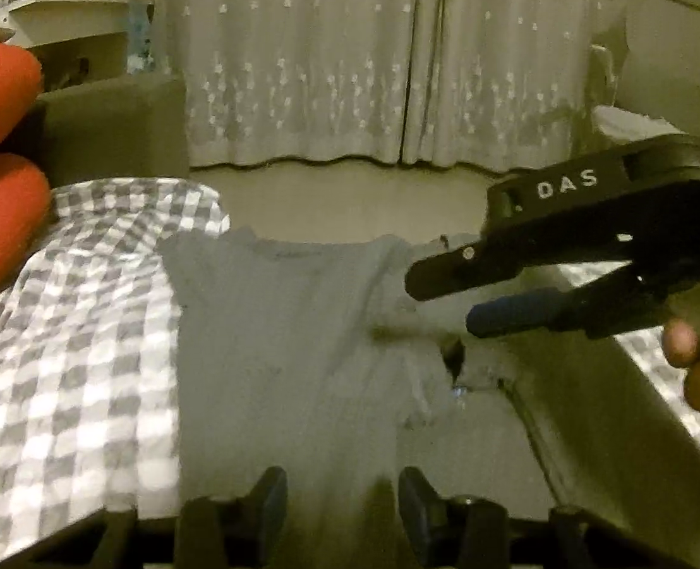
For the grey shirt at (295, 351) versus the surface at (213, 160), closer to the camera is the grey shirt at (295, 351).
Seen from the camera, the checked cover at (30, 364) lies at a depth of 9 in.
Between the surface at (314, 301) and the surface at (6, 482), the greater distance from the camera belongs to the surface at (314, 301).
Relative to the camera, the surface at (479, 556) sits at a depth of 3 in.
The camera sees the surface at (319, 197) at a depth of 62 in.
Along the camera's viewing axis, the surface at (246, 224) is 54 in out.
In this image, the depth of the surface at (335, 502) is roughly 7 in.
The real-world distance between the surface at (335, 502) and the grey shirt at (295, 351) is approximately 4 in.
